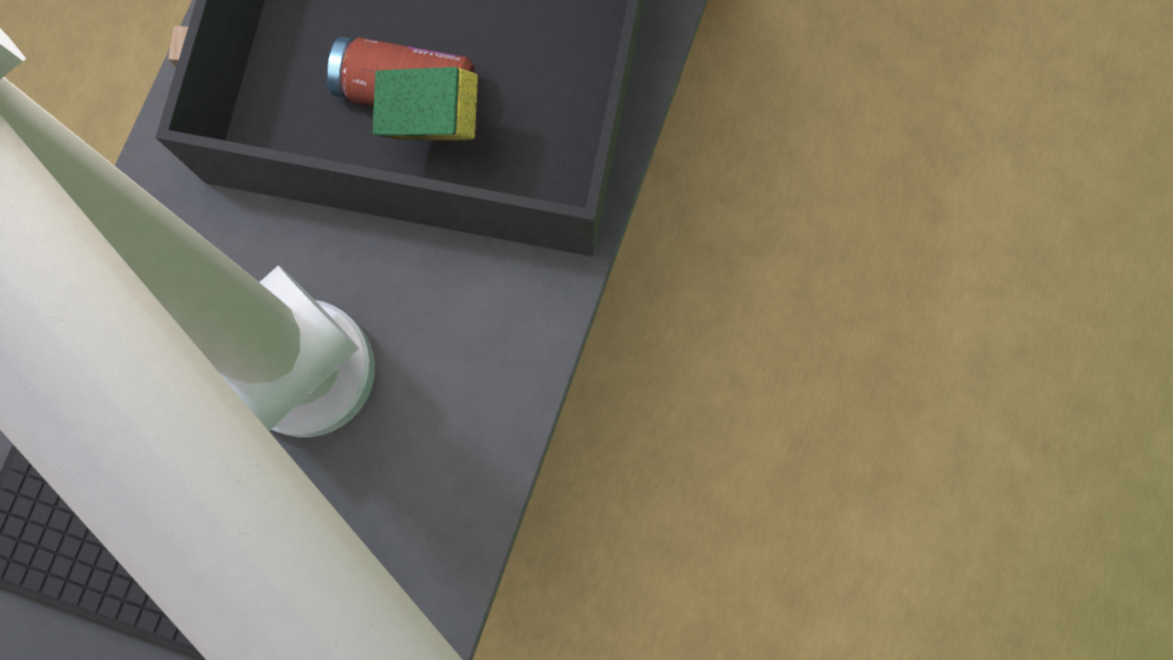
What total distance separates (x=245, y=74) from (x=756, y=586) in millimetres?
1058

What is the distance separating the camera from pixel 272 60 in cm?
103.8

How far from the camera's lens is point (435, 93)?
907mm

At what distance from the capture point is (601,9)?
1050 millimetres

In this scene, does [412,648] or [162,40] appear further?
[162,40]

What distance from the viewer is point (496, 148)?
3.344ft

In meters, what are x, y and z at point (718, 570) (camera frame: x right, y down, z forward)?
(0.207, 0.379, 1.580)

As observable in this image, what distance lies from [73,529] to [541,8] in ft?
2.248

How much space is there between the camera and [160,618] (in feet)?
3.011

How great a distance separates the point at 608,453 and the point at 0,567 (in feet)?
2.955

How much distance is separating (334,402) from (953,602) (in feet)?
3.573

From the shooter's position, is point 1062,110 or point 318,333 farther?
point 1062,110

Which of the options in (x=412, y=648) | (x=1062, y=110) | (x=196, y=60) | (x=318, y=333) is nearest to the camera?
(x=412, y=648)

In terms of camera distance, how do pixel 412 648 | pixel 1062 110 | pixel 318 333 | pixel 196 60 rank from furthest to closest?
pixel 1062 110 → pixel 196 60 → pixel 318 333 → pixel 412 648

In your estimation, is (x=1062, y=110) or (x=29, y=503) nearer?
(x=29, y=503)

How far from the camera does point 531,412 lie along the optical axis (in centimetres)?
96.9

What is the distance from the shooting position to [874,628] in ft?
5.126

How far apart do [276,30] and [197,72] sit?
0.454 feet

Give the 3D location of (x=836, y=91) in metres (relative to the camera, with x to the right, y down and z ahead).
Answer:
(0.433, -0.414, 1.739)

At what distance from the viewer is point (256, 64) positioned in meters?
1.037

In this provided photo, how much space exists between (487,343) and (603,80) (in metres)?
0.298

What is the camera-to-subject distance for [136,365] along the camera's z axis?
0.378 m

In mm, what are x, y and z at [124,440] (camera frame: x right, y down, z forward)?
(-171, 41, 371)
